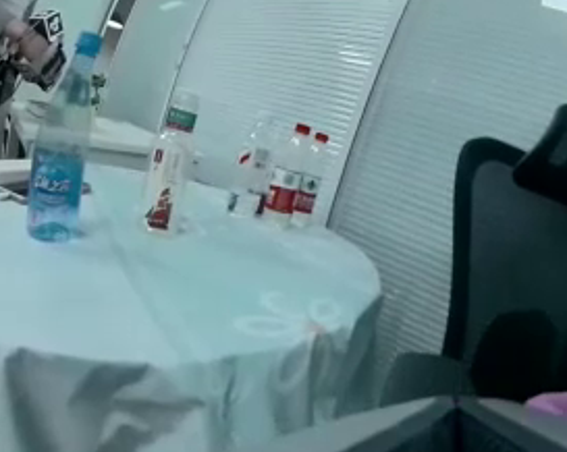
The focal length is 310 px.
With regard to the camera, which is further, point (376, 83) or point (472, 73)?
point (376, 83)

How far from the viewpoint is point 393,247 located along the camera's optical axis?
2.700ft

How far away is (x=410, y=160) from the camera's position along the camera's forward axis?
0.793 meters

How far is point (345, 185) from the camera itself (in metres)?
0.931

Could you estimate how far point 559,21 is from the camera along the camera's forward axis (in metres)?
0.512

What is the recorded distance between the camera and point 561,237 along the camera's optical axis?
40.1 centimetres

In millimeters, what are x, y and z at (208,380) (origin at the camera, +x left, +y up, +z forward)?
(69, -124, 262)

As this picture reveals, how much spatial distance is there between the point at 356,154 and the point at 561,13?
708 mm

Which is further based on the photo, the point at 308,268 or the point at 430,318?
the point at 430,318

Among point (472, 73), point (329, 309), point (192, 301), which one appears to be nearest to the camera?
point (192, 301)

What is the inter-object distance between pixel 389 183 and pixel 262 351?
66.7 centimetres

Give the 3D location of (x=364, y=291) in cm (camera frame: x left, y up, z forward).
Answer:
(-12.1, -10.3, 47.8)

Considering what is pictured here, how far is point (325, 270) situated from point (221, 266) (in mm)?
172

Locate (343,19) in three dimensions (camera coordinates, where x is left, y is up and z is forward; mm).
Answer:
(-142, 687, 960)

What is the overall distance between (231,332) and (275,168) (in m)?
0.478

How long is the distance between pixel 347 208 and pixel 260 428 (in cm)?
72.4

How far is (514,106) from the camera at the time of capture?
0.603 m

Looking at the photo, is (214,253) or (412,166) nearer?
(214,253)

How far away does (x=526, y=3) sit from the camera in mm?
571

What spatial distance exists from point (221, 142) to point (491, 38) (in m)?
1.035

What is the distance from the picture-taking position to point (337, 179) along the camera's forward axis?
3.079 feet

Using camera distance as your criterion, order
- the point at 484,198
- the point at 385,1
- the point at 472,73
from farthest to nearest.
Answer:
the point at 385,1 → the point at 472,73 → the point at 484,198

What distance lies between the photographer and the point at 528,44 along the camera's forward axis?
572 millimetres
